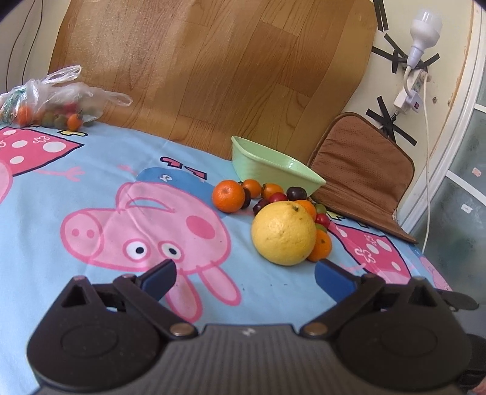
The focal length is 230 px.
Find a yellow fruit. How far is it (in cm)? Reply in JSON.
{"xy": [282, 228], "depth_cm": 20.2}
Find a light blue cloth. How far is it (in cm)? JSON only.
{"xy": [243, 290], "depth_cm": 17.6}
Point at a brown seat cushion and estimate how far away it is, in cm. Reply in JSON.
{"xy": [367, 172], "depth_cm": 55.6}
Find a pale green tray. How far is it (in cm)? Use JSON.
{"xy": [258, 162], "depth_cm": 34.3}
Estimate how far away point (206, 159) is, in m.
0.407
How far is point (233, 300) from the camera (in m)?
0.163
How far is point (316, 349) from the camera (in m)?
0.051
